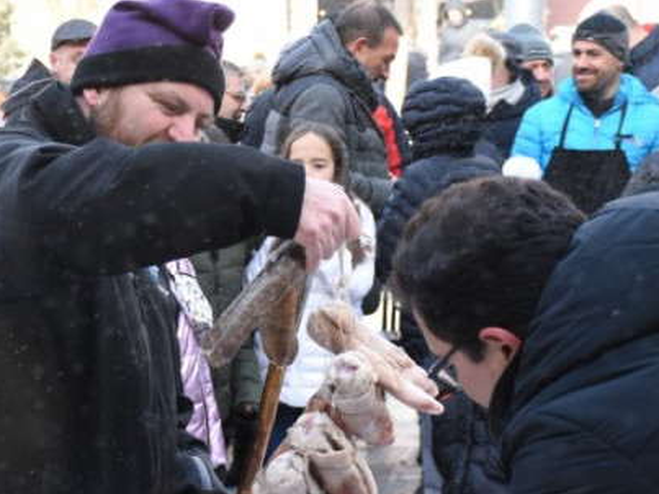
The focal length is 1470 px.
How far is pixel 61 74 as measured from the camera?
23.0 feet

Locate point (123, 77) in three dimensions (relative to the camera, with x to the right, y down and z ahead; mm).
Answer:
(-380, -312, 2701)

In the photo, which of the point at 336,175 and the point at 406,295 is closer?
the point at 406,295

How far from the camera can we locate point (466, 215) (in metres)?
2.41

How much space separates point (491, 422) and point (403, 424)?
6.34 m

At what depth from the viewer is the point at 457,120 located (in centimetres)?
675

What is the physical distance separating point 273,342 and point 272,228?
0.44 meters

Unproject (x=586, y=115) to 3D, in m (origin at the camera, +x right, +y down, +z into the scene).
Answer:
(1.33, -0.68, 7.69)

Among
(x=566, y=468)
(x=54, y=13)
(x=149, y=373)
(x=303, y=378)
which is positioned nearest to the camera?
(x=566, y=468)

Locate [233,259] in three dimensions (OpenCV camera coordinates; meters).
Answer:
(-0.41, 0.05, 6.20)

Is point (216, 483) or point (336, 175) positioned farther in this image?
point (336, 175)

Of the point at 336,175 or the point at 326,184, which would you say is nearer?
the point at 326,184

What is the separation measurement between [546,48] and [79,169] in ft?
27.2

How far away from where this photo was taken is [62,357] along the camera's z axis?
104 inches

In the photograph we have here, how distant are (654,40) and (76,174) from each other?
8116 mm

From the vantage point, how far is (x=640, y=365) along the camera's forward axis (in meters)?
2.21

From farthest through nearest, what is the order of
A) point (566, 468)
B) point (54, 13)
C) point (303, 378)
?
point (54, 13), point (303, 378), point (566, 468)

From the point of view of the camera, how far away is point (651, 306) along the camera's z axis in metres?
2.22

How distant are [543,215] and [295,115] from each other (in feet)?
15.9

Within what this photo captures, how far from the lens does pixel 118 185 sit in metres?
2.29

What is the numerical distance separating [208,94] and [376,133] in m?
4.79

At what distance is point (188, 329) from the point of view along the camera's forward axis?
4242 mm

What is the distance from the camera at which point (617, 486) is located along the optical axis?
7.06 feet
